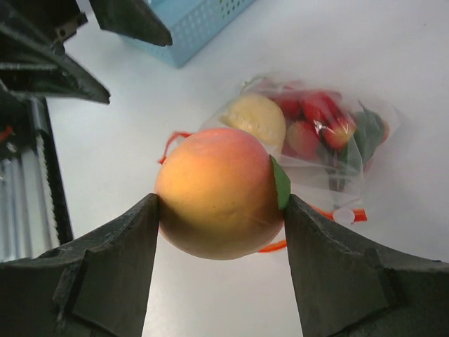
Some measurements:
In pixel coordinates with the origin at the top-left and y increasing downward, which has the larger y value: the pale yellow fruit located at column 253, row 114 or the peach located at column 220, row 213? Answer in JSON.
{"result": "the peach"}
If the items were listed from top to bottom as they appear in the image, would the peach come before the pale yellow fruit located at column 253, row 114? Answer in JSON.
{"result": "no"}
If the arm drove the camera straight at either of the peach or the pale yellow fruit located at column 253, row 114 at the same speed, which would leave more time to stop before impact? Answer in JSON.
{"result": "the pale yellow fruit"}
